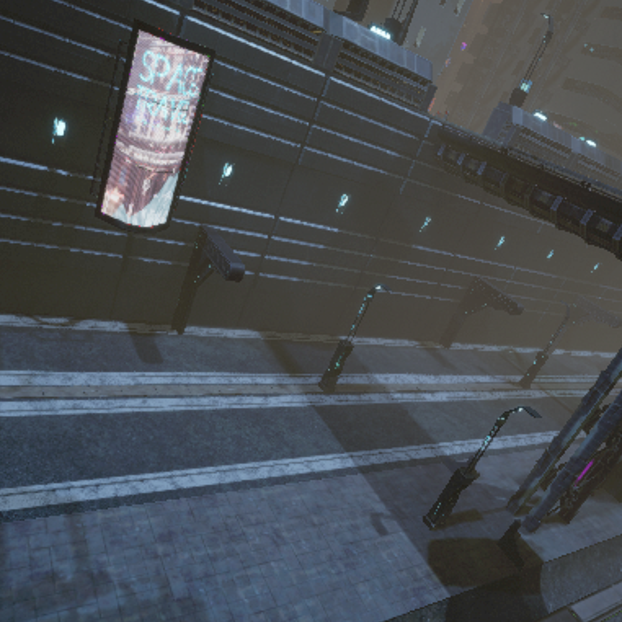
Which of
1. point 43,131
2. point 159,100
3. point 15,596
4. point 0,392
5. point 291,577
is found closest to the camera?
point 15,596

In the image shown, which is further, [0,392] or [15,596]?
[0,392]

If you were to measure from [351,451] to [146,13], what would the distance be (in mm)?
16684

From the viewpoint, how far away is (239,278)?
19.3 meters

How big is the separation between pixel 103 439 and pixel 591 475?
18.2 meters

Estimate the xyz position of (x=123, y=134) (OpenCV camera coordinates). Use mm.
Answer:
(-6614, -6172, 18460)

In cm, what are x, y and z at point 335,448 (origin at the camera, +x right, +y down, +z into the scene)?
(93, 529, 1992)

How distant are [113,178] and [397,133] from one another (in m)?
12.4

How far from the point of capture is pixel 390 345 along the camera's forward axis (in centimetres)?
3062

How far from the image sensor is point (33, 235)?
18569mm

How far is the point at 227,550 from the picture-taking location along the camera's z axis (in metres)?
14.1

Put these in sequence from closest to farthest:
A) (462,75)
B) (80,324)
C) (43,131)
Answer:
(43,131)
(80,324)
(462,75)

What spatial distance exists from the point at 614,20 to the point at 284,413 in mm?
46305

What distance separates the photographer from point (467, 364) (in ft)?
106

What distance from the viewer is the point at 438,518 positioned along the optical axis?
17552 millimetres

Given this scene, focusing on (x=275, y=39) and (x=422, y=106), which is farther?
(x=422, y=106)

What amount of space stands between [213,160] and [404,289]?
13.6m

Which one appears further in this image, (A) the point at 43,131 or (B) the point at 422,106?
(B) the point at 422,106

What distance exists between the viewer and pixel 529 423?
1111 inches

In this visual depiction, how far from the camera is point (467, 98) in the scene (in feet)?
188

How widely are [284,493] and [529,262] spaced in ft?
81.5

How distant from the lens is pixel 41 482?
13.8 metres

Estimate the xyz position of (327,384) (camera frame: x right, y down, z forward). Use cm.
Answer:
(71, 329, 2309)
